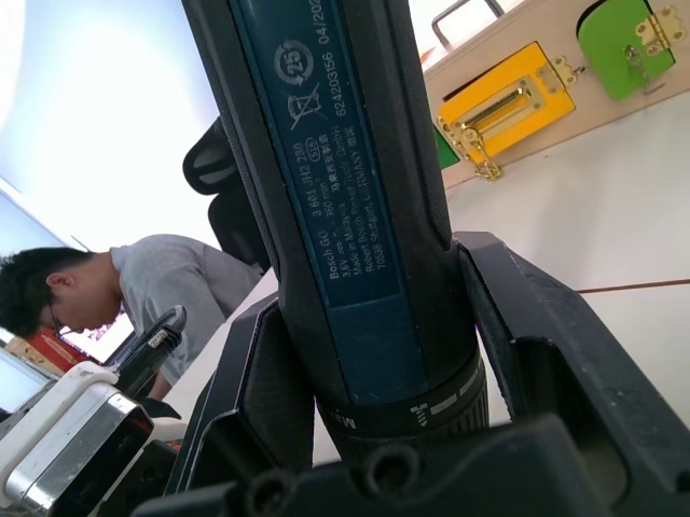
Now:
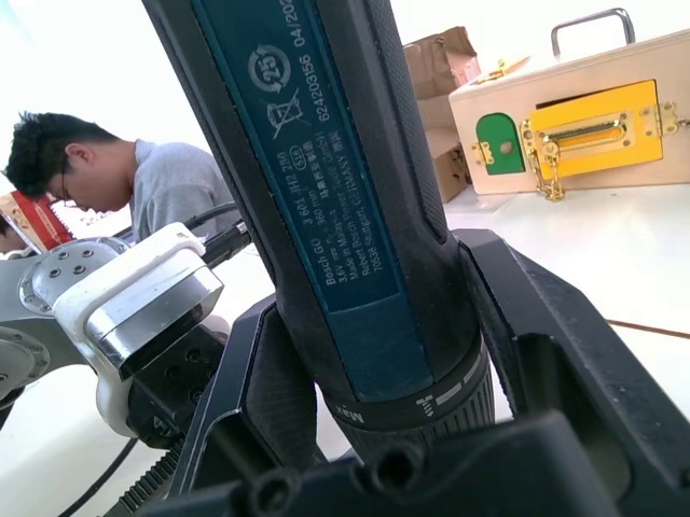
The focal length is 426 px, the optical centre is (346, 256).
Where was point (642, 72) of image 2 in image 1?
[521, 39]
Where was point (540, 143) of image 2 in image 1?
[459, 132]
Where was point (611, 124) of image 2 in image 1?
[516, 93]
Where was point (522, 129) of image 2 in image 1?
[440, 124]
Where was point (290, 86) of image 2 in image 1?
moved
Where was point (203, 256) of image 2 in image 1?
[117, 383]
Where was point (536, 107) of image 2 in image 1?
[443, 100]
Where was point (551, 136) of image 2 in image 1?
[466, 122]
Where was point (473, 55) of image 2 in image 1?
hidden
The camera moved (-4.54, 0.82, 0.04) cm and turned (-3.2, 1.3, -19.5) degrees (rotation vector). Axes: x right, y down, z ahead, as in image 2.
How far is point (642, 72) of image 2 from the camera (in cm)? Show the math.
Same point in image 1: (521, 39)
Lens distortion: small
Corrected for the turn = (521, 39) rotated by (3.2, -1.3, 19.5) degrees = (581, 83)
Disparity in x = 581 − 642 = -61 px
Pixels from centre = 581 − 346 = 235 px
Depth = (focal length × move right − pixels from centre × move ahead) / disparity = (426 × (-4.54) − 235 × 0.04) / (-61) = (-1934.04 − 9.4) / (-61) = -1943.44 / (-61) = 31.9 cm
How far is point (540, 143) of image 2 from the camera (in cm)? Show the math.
Same point in image 1: (459, 132)
Lens distortion: small
Corrected for the turn = (459, 132) rotated by (3.2, -1.3, 19.5) degrees = (490, 151)
Disparity in x = 490 − 540 = -50 px
Pixels from centre = 490 − 346 = 144 px
Depth = (focal length × move right − pixels from centre × move ahead) / disparity = (426 × (-4.54) − 144 × 0.04) / (-50) = (-1934.04 − 5.76) / (-50) = -1939.8 / (-50) = 38.8 cm
